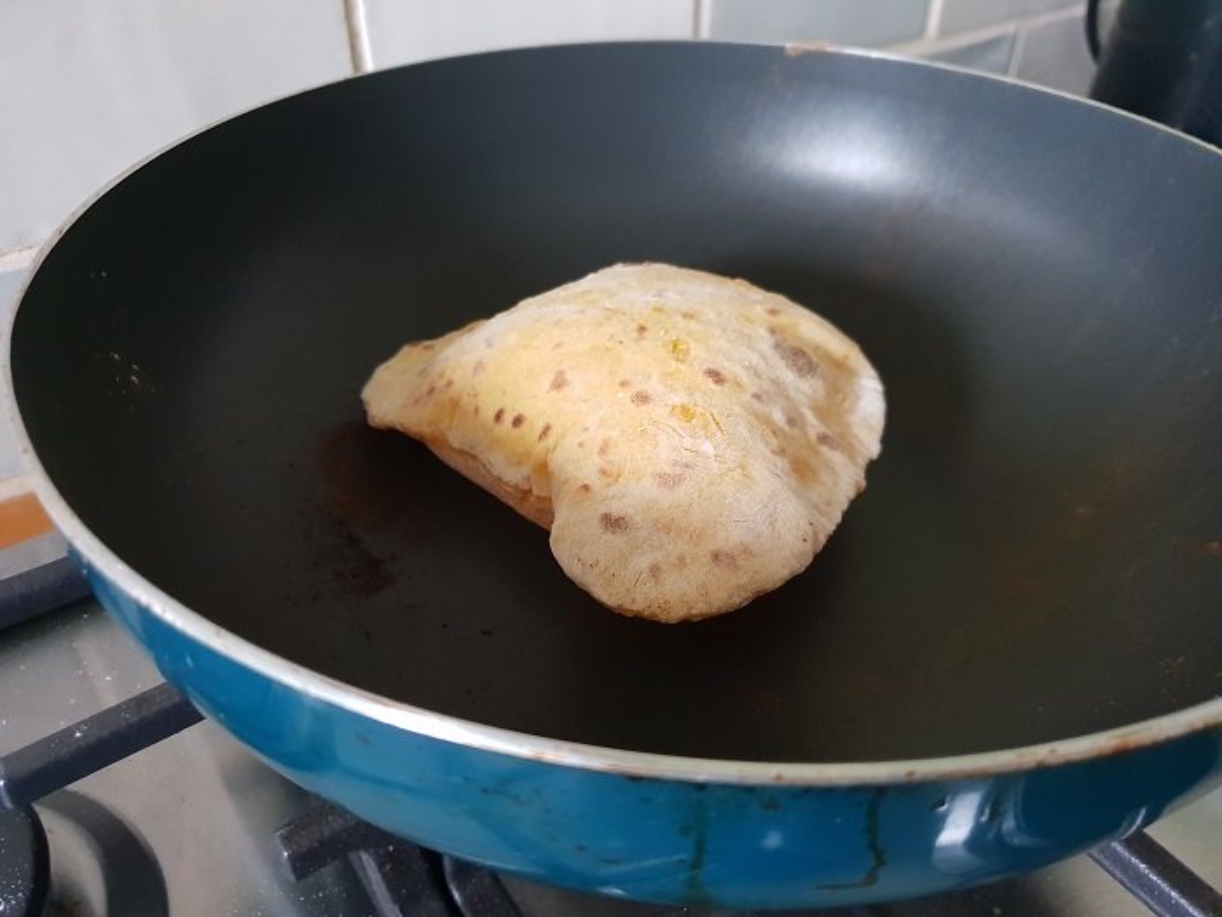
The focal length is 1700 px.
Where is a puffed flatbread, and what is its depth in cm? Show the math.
Position in the image: (650, 428)
Opposite edges: (367, 383), (863, 467)
Apparent span = √((863 − 367)² + (467 − 383)²) = 503 px
Actual span ≈ 12.5 cm
Distance from the camera = focal length × actual span / apparent span = 1700 × 12.5 / 503 = 42.2 cm
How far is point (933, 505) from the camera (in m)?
0.429
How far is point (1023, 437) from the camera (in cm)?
44.2
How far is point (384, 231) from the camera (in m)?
0.471
